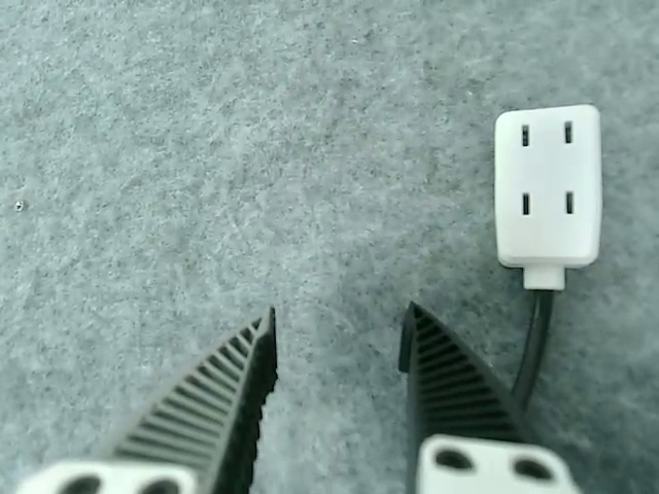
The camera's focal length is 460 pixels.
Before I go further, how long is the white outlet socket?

Approximately 0.056 m.

